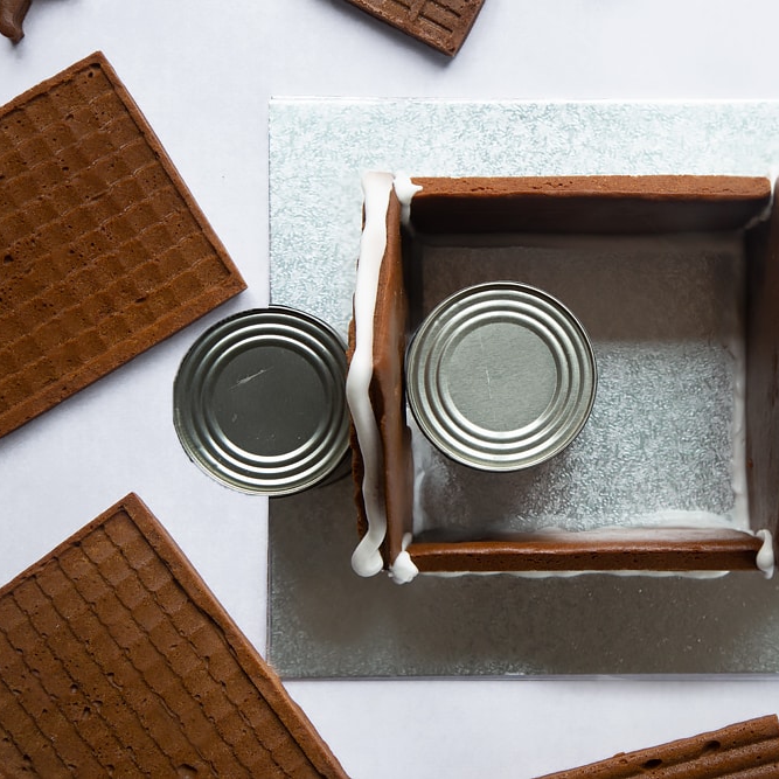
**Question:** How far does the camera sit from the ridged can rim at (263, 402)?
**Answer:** About 17.8 inches

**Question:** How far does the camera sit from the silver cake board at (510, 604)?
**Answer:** About 19.8 inches

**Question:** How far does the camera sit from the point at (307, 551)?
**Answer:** About 19.8 inches

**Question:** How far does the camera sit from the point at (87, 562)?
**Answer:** About 20.3 inches

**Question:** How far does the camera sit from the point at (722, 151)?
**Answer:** About 20.0 inches

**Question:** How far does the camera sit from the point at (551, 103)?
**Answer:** About 20.1 inches

